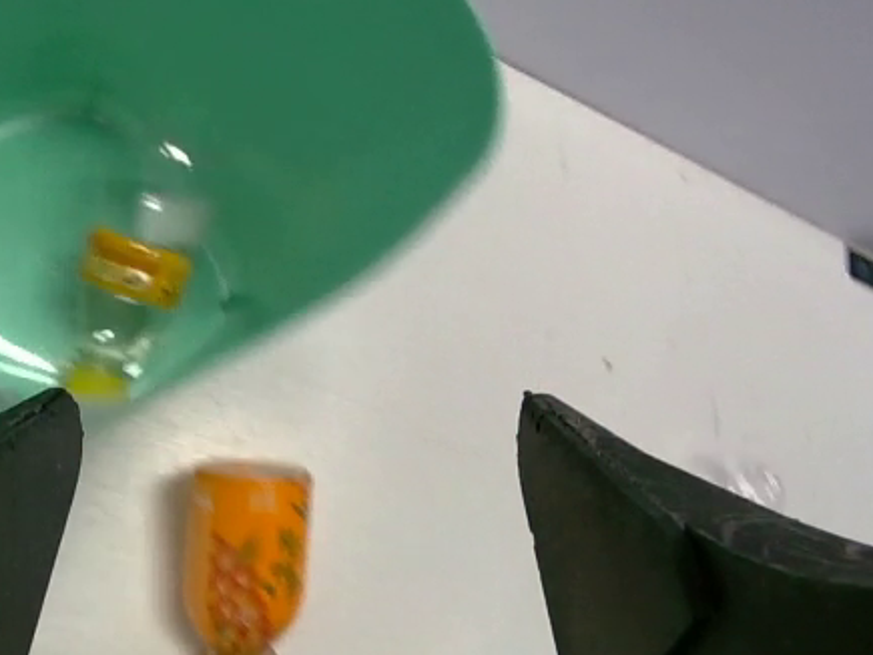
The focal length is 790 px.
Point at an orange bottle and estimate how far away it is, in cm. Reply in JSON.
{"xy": [247, 505], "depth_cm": 38.1}
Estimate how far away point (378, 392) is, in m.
0.506
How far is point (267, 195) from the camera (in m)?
0.399
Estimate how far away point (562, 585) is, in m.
0.119
